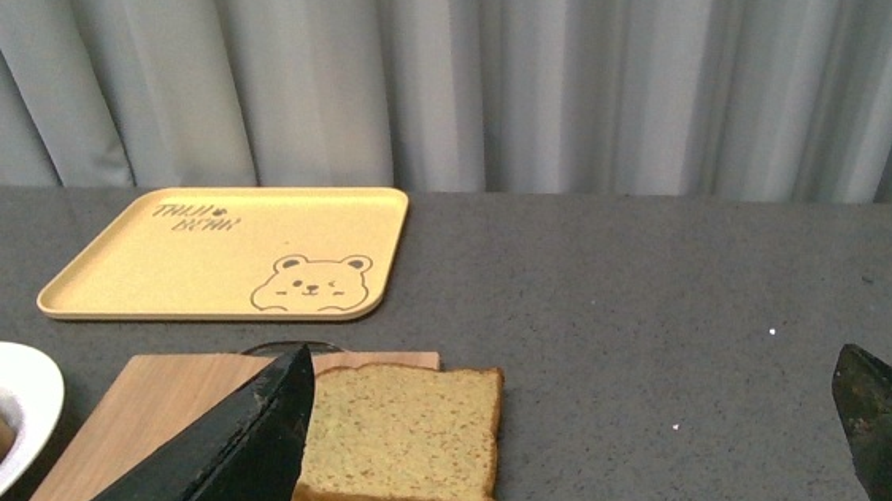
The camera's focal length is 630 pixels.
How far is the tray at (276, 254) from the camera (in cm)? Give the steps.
Actual size ≈ 31.2 cm
Edge pixels: (80, 254), (394, 254)
Size in the image = 394 - 80 = 314 px
Depth = focal length * actual size / size in the image = 630 * 31.2 / 314 = 62.6 cm
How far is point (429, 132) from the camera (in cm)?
73.5
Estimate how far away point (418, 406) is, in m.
0.43
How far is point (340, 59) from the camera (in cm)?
67.5
